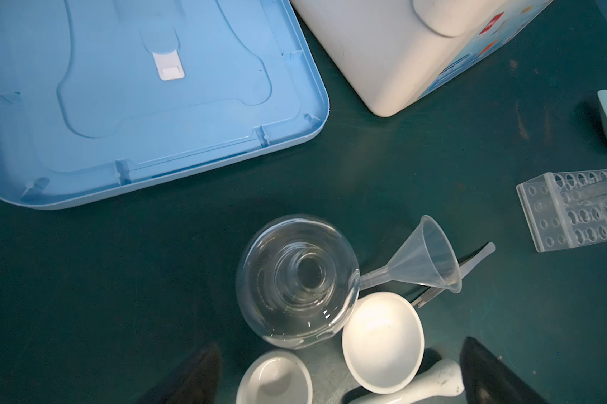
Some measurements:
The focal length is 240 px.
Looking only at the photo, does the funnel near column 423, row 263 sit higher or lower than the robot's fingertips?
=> higher
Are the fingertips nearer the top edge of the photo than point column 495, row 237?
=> no
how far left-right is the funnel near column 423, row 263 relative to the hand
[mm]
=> 66 to the right
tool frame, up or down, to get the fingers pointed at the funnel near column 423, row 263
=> down
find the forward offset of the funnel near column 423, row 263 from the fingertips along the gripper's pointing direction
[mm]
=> 83
